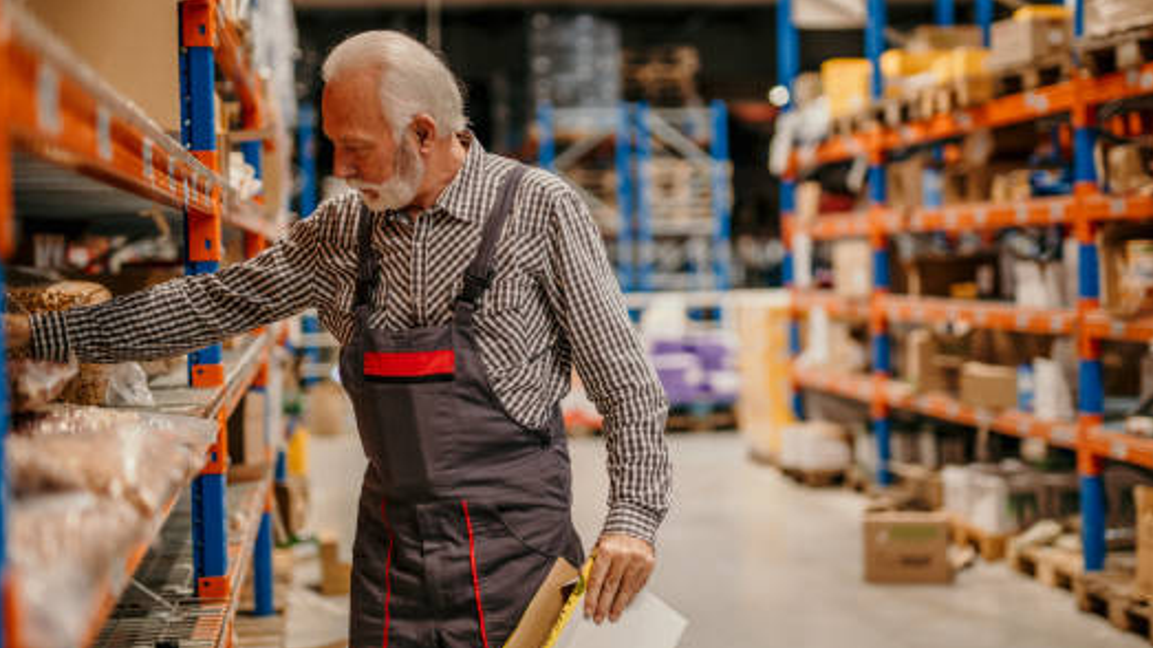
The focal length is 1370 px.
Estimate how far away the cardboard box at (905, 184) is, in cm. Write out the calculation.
Edges: (912, 155), (912, 207)
Real size ≈ 32.5 cm
Size in pixels = 207 - 155 = 52 px
Depth = focal length * real size / size in pixels = 1370 * 32.5 / 52 = 856.2 cm
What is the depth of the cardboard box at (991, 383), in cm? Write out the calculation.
Edges: (958, 386), (1017, 386)
Real size ≈ 31.0 cm
Size in pixels = 1017 - 958 = 59 px
Depth = focal length * real size / size in pixels = 1370 * 31.0 / 59 = 719.8 cm
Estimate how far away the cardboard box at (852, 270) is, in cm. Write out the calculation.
Edges: (852, 239), (852, 295)
Real size ≈ 37.8 cm
Size in pixels = 295 - 239 = 56 px
Depth = focal length * real size / size in pixels = 1370 * 37.8 / 56 = 924.7 cm
